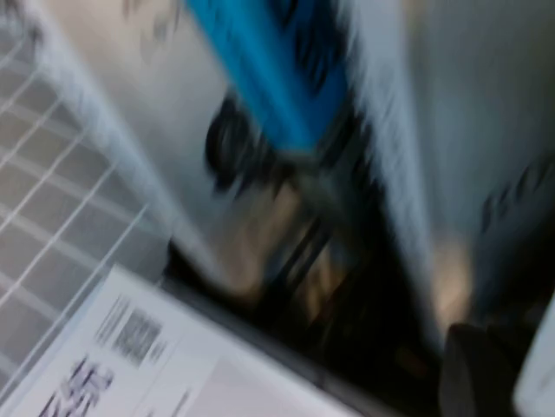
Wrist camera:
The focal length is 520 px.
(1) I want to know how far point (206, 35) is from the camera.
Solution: 16.3 centimeters
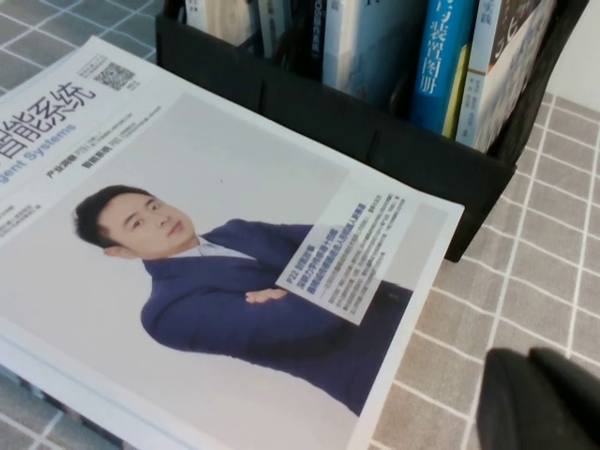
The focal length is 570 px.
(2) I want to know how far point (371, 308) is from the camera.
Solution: 30.9 centimeters
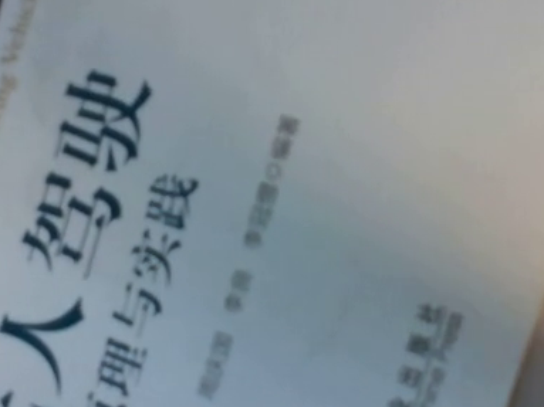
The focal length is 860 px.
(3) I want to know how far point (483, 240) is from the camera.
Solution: 13.5 centimeters
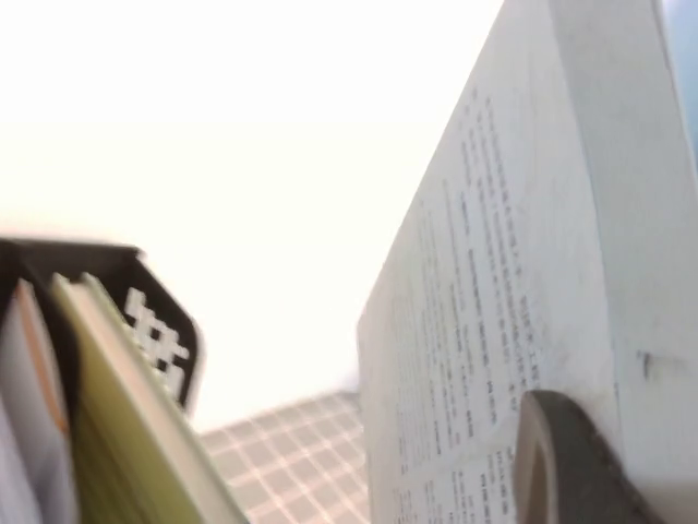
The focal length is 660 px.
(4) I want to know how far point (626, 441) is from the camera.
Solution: 8.7 centimeters
